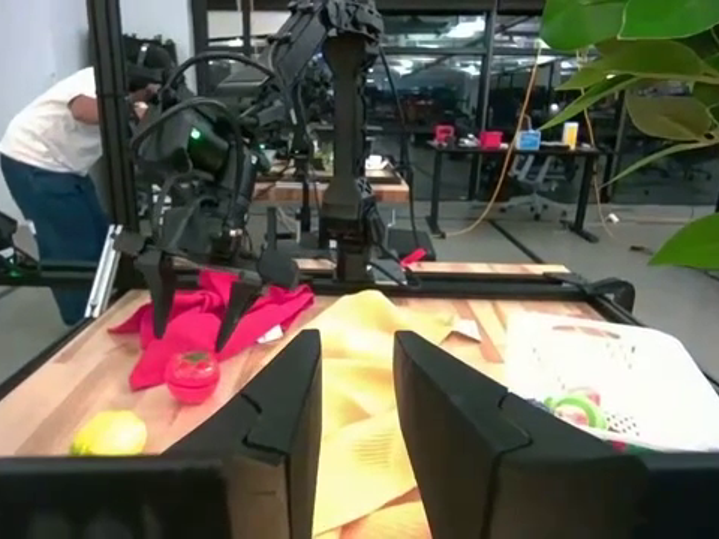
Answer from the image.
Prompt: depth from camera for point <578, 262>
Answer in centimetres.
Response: 359.3 cm.

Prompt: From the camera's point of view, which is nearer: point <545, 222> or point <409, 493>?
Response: Point <409, 493>.

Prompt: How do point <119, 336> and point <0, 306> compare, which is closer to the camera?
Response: Point <119, 336>.

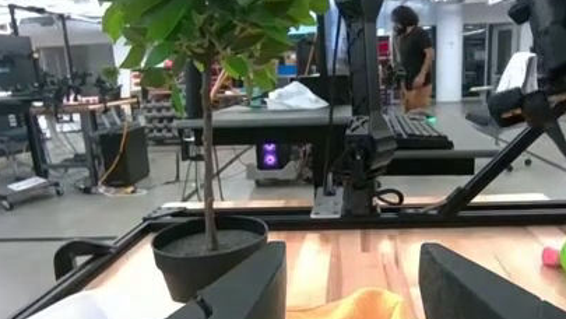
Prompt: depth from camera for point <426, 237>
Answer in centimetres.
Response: 70.0 cm.

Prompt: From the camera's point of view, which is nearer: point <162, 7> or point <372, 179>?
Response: Point <162, 7>.

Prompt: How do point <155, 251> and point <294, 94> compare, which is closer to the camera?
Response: Point <155, 251>.

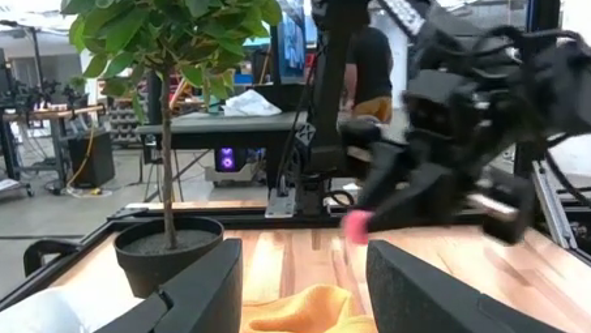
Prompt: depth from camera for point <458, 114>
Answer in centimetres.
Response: 33.5 cm.

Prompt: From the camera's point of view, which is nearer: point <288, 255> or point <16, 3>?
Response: Point <288, 255>.

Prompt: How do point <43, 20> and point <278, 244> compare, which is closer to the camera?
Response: Point <278, 244>.

